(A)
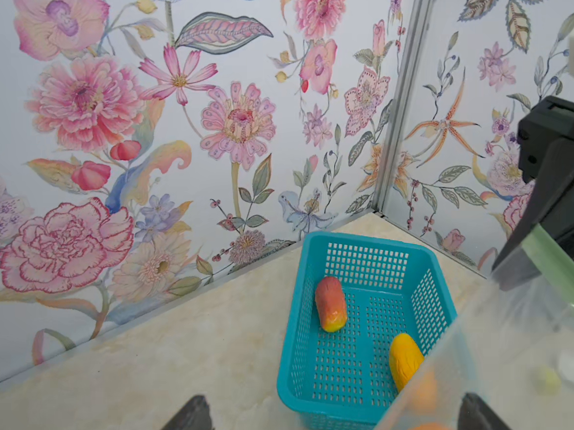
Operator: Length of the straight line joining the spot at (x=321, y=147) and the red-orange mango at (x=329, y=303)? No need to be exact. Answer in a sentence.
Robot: The distance is about 346 millimetres.
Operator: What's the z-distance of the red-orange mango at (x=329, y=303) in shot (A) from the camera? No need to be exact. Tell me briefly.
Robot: Depth: 579 millimetres.
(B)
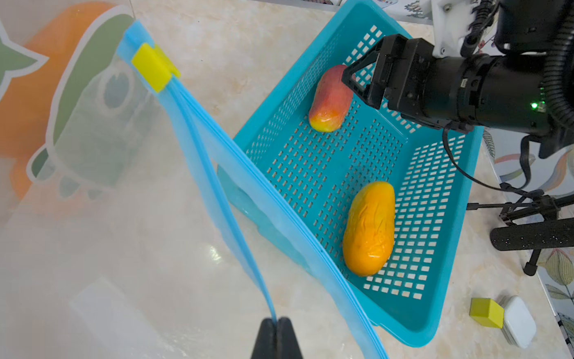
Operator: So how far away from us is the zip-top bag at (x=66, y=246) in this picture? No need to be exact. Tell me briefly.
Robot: About 259 millimetres.
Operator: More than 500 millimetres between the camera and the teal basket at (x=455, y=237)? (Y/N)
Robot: N.
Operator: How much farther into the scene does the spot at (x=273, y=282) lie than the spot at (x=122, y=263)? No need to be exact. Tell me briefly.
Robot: Roughly 58 millimetres farther from the camera.
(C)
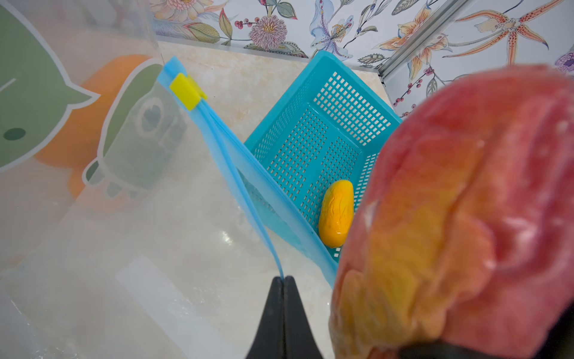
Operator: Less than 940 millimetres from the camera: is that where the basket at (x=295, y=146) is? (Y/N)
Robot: Y.
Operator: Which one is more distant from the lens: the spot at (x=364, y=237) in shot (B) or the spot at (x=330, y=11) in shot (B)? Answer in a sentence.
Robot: It would be the spot at (x=330, y=11) in shot (B).
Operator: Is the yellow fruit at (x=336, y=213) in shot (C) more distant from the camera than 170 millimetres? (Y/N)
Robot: Y.
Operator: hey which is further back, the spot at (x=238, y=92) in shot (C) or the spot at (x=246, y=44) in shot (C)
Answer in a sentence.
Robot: The spot at (x=246, y=44) in shot (C) sits farther back.
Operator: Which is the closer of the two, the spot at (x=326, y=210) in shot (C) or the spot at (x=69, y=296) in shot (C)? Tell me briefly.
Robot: Looks like the spot at (x=69, y=296) in shot (C).
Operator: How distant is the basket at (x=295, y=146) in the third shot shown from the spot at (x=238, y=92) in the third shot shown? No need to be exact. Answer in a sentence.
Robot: It comes to 156 millimetres.
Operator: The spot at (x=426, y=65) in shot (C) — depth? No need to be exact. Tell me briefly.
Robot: Maybe 625 millimetres.
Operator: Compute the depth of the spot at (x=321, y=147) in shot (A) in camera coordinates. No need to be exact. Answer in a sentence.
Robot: That's 763 millimetres.
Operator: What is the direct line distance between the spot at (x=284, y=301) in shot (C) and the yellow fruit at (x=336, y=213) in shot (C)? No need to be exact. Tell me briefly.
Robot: Around 287 millimetres.
